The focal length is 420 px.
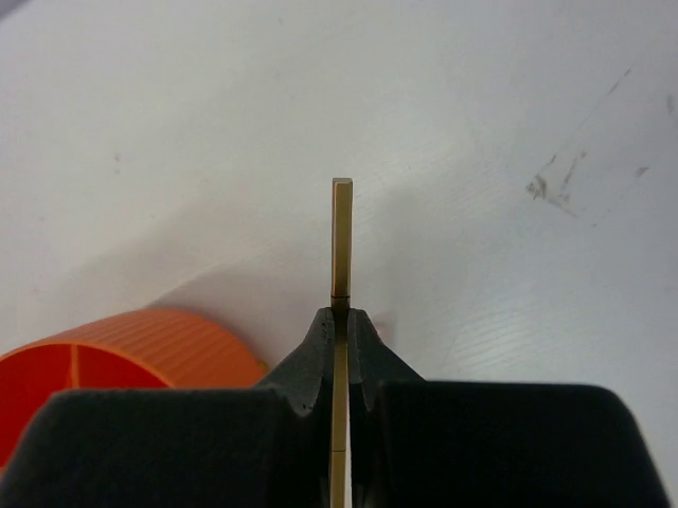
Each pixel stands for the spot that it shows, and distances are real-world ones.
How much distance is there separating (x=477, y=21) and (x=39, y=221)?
32.1 cm

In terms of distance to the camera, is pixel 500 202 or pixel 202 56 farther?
pixel 202 56

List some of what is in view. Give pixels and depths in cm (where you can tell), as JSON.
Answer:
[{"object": "orange cup", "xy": [138, 344], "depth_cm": 19.7}, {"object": "slim tan stick", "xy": [340, 238]}]

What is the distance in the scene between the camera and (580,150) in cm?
24.0

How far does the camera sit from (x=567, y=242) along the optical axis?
244mm

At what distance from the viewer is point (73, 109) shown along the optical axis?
0.934ft

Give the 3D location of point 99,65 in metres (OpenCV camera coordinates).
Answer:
(-0.166, -0.130, 0.280)

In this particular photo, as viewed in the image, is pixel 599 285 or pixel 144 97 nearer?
pixel 599 285

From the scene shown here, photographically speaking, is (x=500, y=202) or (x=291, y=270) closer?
(x=500, y=202)

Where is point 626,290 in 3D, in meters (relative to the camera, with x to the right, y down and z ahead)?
(0.165, 0.020, 0.241)

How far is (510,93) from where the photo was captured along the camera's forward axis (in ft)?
0.798

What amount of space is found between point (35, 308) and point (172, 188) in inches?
5.49

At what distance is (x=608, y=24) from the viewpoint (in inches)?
9.18

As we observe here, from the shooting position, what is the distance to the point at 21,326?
0.993ft

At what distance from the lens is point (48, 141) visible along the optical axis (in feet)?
0.949

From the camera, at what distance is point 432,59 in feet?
0.815

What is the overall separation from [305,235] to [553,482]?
0.242 m

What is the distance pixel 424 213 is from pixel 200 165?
0.149m
